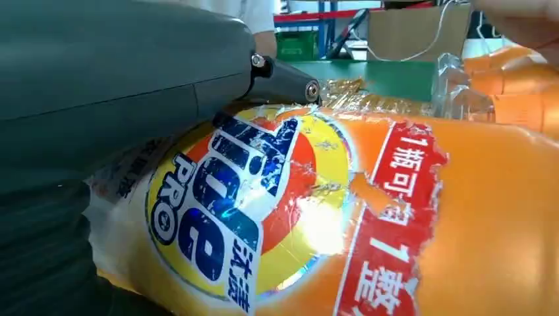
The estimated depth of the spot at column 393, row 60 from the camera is 65 centimeters.
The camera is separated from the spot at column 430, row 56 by 62 centimeters.
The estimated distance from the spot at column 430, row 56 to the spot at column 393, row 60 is 8 centimeters.
